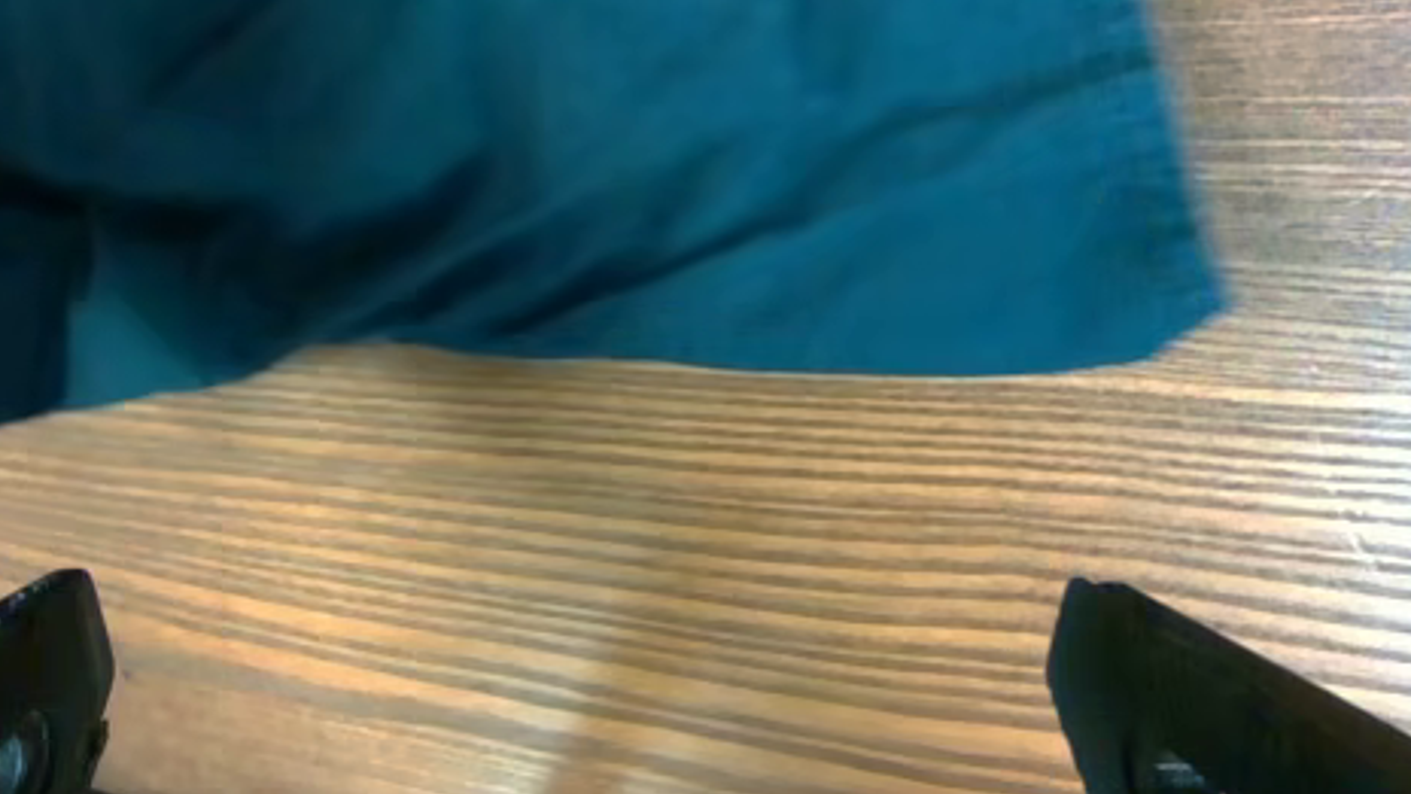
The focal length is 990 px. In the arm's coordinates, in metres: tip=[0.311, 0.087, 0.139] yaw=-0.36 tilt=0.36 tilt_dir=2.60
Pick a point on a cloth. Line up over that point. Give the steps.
Cloth: at (402, 56)
Going straight down, the gripper lands at: (831, 199)
Error right in the image ≈ -0.111 m
Error up in the image ≈ 0.025 m
Image right, in the arm's axes = (cos(yaw), sin(yaw)) = (cos(-0.36), sin(-0.36)) = (0.936, -0.352)
Image up, in the arm's axes = (-sin(yaw), cos(yaw)) = (0.352, 0.936)
Move = error right * image right + error up * image up = -0.111 * (0.936, -0.352) + 0.025 * (0.352, 0.936) = (-0.095, 0.062) m
New position = tip + move = (0.311, 0.087) + (-0.095, 0.062) = (0.216, 0.149) m
Distance to move = sqrt((-0.095)^2 + 0.062^2) = 0.113 m
Lined up already (within 0.02 m)? 0.113 >= 0.02, so no
